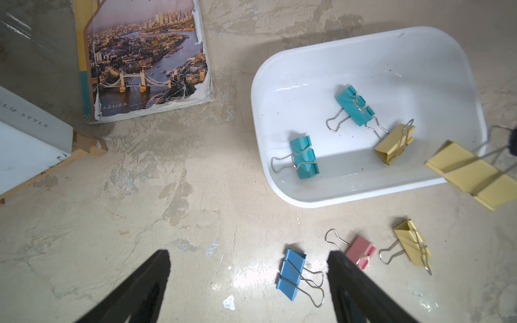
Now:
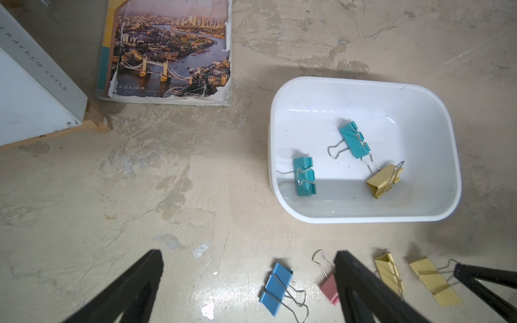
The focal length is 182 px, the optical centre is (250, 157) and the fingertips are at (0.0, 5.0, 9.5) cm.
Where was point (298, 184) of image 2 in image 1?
[295, 168]
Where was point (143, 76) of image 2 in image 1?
[123, 92]
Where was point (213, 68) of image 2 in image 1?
[190, 65]
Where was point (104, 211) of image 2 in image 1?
[117, 228]
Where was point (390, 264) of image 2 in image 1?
[410, 232]
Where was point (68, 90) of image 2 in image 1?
[50, 126]
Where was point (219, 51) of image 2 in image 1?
[192, 45]
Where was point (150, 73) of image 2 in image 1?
[130, 87]
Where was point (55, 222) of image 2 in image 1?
[78, 245]
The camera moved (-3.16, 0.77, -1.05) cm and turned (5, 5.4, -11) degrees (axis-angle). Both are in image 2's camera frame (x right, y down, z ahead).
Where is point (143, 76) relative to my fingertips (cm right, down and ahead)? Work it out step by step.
Match in image 1: (123, 92)
Lens distortion: small
Corrected for the turn = (123, 92) rotated by (-5, -5.4, 11) degrees = (115, 80)
Disparity in x = 115 − 143 = -28 px
Pixels from centre = 115 − 250 = -135 px
Depth = (focal length × move right − pixels from centre × move ahead) / disparity = (182 × (-3.16) − (-135) × (-1.05)) / (-28) = (-575.12 − 141.75) / (-28) = -716.87 / (-28) = 25.6 cm
Right of the camera ≈ -15.0 cm
Down from the camera ≈ -10.6 cm
From the fingertips = (right, down, depth) − fingertips = (-15.0, -10.6, 25.6) − (0.0, 5.0, 9.5) = (-15.0, -15.6, 16.1) cm
Between the fingers? no
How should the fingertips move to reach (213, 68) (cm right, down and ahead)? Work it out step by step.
Match in image 1: (190, 65)
Lens distortion: small, but non-square pixels can throw off triangulation
Depth by eye ≈ 25.6 cm
Right of the camera ≈ -5.1 cm
Down from the camera ≈ -11.7 cm
From the fingertips = (right, down, depth) − fingertips = (-5.1, -11.7, 25.6) − (0.0, 5.0, 9.5) = (-5.1, -16.7, 16.1) cm
Between the fingers? no
